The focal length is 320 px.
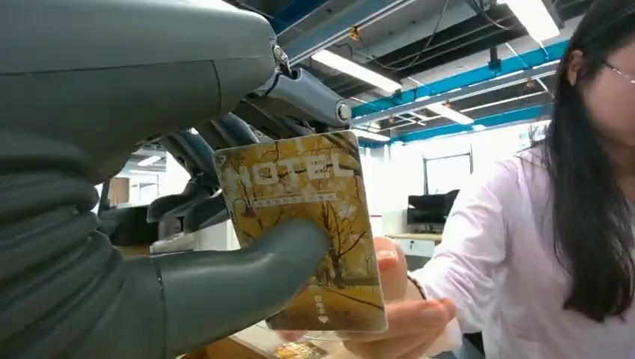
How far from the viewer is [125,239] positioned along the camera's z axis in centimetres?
101.5

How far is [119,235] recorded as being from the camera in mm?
1010

